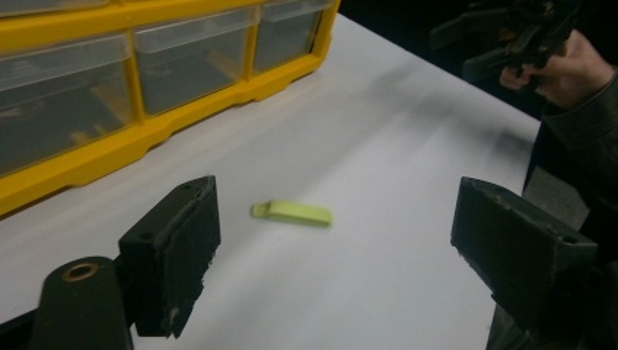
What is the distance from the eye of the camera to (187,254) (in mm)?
76

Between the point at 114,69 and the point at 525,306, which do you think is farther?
the point at 114,69

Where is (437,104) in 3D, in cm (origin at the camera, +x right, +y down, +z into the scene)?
(18.9, -10.4, 46.4)

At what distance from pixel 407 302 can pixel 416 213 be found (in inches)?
3.70

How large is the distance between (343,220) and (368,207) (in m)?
0.032

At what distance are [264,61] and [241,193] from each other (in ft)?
0.519

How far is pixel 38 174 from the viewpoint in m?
0.215

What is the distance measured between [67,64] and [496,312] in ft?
1.171

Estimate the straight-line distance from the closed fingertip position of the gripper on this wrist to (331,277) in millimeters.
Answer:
151

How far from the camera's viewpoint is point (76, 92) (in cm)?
20.9

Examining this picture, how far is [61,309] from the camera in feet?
0.173

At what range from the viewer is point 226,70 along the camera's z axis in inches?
12.20

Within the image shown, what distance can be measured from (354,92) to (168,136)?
0.249 metres

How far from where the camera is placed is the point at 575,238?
0.214ft

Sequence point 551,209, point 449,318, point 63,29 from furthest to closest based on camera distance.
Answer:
point 551,209 > point 449,318 > point 63,29

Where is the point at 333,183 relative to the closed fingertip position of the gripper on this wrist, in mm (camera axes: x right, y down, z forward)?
(14, 0, 196)

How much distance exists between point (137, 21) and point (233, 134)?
0.134 m

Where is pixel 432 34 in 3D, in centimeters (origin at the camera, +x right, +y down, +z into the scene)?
(14.9, -17.1, 38.2)

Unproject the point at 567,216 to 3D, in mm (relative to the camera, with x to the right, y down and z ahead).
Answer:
(1129, 181, 1369)

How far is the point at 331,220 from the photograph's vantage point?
0.919ft

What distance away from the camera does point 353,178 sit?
321 millimetres

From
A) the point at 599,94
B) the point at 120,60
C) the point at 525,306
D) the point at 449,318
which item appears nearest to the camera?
the point at 525,306

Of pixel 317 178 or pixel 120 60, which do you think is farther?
pixel 317 178

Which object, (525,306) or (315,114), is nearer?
(525,306)

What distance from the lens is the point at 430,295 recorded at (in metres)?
0.259

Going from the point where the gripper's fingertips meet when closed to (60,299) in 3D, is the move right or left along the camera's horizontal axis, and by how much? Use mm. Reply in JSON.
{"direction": "left", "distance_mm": 53}

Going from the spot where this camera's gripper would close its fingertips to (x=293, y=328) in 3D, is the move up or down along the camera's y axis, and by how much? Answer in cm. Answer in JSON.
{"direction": "down", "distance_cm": 9.7}
